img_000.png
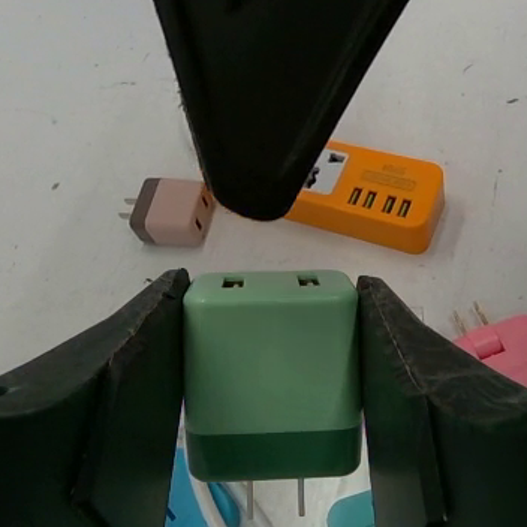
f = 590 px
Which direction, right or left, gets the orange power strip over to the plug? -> left
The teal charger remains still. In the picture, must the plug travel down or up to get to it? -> down
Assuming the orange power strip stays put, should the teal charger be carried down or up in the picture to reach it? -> up
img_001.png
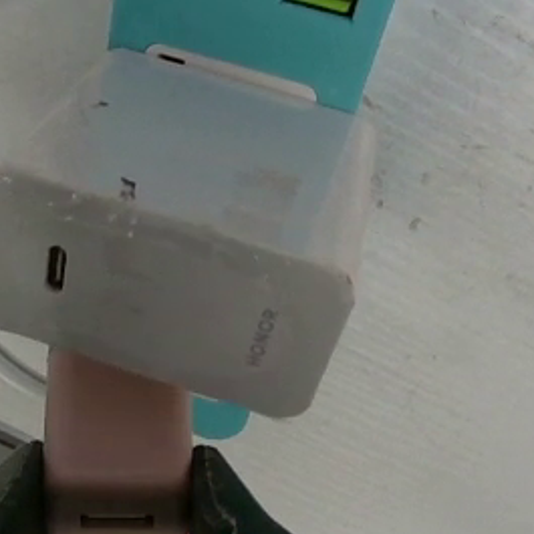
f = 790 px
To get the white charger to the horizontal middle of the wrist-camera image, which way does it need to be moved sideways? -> right
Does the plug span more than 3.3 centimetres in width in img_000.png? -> yes
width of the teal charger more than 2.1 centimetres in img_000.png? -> yes
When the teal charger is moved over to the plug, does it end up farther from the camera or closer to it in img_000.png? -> farther
